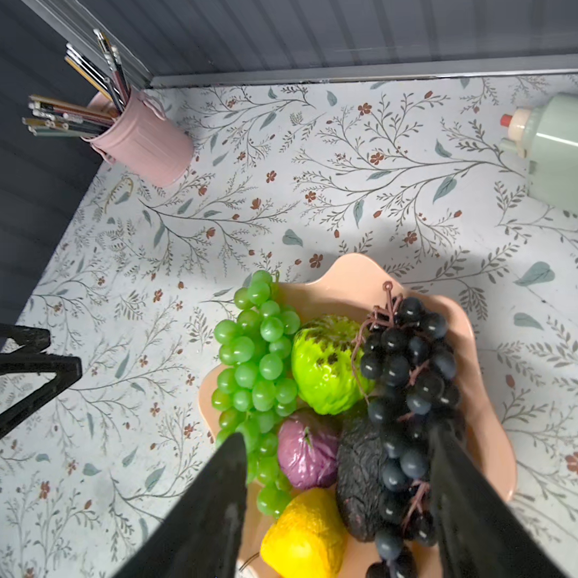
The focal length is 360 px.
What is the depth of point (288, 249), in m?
0.427
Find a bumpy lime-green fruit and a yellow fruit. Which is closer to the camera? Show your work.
Bumpy lime-green fruit: pixel (322, 348), depth ≈ 28.4 cm
Yellow fruit: pixel (304, 541), depth ≈ 24.3 cm
Comparison: 24.3 < 28.4
Closer to the camera: yellow fruit
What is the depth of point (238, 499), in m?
0.085
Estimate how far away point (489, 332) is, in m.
0.312
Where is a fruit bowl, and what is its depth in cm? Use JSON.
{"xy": [347, 290], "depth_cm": 33.3}
